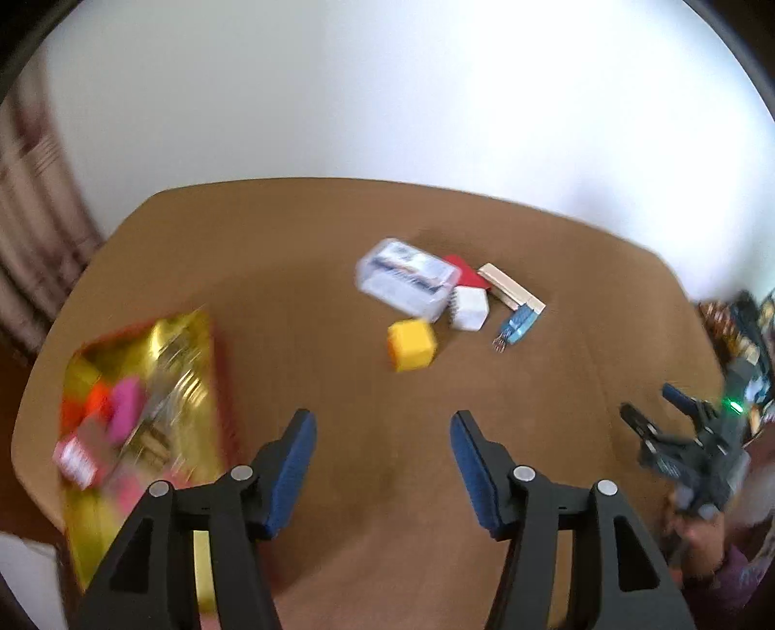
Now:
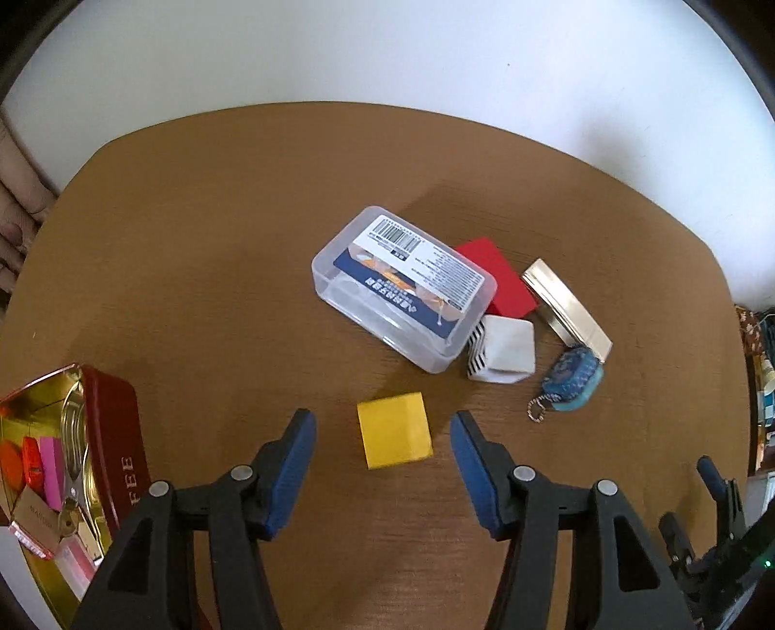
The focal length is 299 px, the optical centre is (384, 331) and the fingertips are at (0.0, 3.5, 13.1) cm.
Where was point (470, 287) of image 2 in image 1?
[445, 272]
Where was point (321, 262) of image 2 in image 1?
[361, 264]
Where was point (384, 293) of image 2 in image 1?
[398, 277]
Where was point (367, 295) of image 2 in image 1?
[389, 277]
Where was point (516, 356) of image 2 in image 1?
[477, 311]
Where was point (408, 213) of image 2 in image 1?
[411, 241]
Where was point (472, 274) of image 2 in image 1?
[446, 266]
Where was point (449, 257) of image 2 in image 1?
[433, 259]
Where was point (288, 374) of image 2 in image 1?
[343, 325]
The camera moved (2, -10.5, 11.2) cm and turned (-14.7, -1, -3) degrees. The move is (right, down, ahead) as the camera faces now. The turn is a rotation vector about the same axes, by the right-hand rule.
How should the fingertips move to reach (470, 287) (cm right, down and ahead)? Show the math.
Match in image 1: (445, 272)
Lens distortion: small
With the camera's turn undone = (445, 272) rotated by (14.7, 1, 3) degrees = (462, 190)
Disparity in y = 190 - 287 = -97 px
Pixels from centre = 190 - 331 = -141 px
Depth = (focal length * move down - pixels from centre * move ahead) / disparity = (299 * (-10.5) - (-141) * 11.2) / (-97) = (-3139.5 - (-1579.2)) / (-97) = -1560.3 / (-97) = 16.1 cm
Right of the camera ≈ 4.8 cm
Down from the camera ≈ -2.5 cm
Offset = (right, down, depth) - fingertips = (4.8, -2.5, 16.1) - (0.0, 3.5, 13.1) = (4.8, -6.0, 3.0) cm
Would the fingertips close on that exact spot? no
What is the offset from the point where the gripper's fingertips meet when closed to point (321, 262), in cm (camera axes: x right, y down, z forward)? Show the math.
Match in image 1: (361, 264)
Lens distortion: small
With the camera's turn undone = (361, 264) rotated by (14.7, 1, 3) degrees = (370, 176)
Disparity in y = 176 - 262 = -86 px
Pixels from centre = 176 - 331 = -155 px
Depth = (focal length * move down - pixels from centre * move ahead) / disparity = (299 * (-10.5) - (-155) * 11.2) / (-86) = (-3139.5 - (-1736)) / (-86) = -1403.5 / (-86) = 16.3 cm
Right of the camera ≈ -3.5 cm
Down from the camera ≈ -3.9 cm
Offset = (right, down, depth) - fingertips = (-3.5, -3.9, 16.3) - (0.0, 3.5, 13.1) = (-3.5, -7.4, 3.2) cm
Would the fingertips close on that exact spot? no
